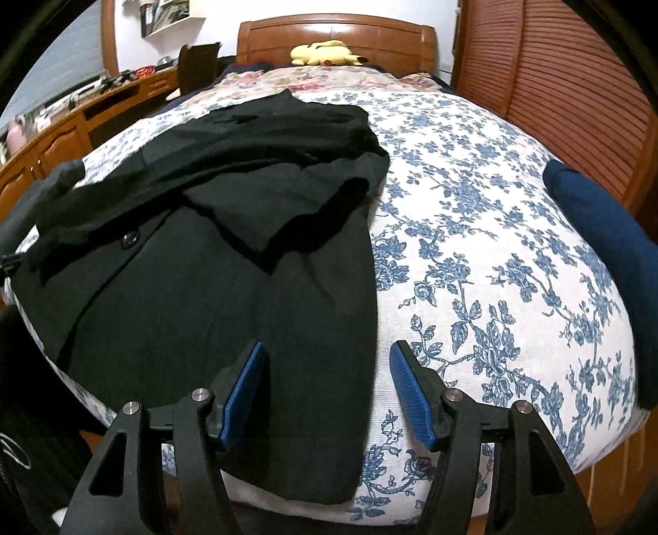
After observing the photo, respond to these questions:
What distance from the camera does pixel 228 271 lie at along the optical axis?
135 mm

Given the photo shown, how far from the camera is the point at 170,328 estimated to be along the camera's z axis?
114 millimetres

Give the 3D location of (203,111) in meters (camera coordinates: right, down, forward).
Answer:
(-0.300, -0.415, 0.462)

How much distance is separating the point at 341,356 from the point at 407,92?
64.3cm

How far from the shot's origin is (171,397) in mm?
96

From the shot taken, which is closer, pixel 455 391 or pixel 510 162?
pixel 455 391

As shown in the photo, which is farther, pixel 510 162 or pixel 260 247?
pixel 510 162

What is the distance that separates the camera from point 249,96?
21.33 inches

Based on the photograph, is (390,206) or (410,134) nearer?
(390,206)

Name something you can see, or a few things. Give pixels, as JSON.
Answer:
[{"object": "navy blue rolled cloth", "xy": [596, 230]}]

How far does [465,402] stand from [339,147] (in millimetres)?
201

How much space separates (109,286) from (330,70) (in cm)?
147.5

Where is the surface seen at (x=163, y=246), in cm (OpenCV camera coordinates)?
(-11.1, -2.4, 14.6)

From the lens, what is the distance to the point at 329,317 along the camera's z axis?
0.116 metres

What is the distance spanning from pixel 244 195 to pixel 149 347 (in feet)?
0.360

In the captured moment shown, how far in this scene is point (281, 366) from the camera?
4.11 inches

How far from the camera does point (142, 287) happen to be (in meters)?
0.127

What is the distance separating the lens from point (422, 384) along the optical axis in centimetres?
7.8
